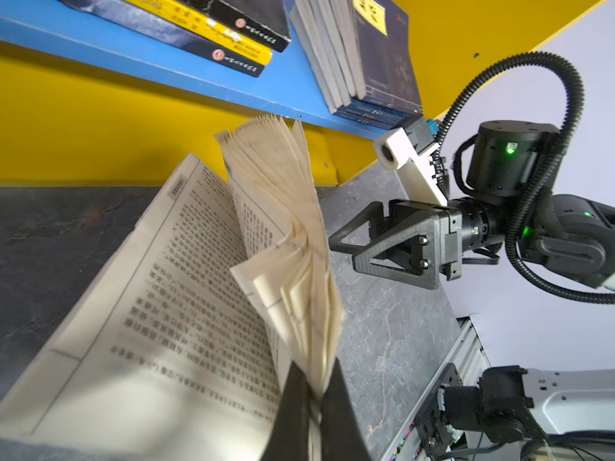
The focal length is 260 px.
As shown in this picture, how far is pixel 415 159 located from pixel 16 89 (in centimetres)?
34.7

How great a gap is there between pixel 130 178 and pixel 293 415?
26.5cm

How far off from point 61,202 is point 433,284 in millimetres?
329

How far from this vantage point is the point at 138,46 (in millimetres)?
150

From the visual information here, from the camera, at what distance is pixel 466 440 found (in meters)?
0.45

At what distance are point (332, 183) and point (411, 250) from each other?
0.865 ft

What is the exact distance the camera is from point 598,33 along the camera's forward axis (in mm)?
495

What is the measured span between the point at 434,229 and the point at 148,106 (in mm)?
321

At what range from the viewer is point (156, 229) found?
0.461 ft

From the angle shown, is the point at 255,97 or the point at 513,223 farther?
the point at 513,223

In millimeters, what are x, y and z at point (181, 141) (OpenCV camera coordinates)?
(-146, -97, 300)

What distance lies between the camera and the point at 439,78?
0.37 meters

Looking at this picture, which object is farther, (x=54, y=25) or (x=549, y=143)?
(x=549, y=143)

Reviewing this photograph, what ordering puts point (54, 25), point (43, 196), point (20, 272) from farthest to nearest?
1. point (43, 196)
2. point (20, 272)
3. point (54, 25)

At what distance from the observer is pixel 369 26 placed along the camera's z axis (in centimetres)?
28.5

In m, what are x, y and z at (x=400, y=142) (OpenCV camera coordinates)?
(0.087, -0.077, 0.242)

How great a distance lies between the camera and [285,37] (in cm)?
19.4

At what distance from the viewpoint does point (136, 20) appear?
0.14 m

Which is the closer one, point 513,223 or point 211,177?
point 211,177

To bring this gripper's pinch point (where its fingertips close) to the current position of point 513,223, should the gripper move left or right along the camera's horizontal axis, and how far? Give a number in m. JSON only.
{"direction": "right", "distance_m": 0.207}

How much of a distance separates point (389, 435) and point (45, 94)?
533 millimetres

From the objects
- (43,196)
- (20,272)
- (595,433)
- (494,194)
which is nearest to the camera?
(20,272)

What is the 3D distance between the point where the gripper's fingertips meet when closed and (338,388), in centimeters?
2.2

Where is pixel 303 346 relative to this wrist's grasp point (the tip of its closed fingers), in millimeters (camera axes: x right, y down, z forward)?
(-1, -17, -15)

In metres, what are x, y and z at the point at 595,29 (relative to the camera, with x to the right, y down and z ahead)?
(0.560, -0.366, 0.495)

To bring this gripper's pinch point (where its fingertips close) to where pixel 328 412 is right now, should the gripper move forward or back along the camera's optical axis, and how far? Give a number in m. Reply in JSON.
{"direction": "back", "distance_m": 0.026}

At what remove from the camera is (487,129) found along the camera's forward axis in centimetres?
24.7
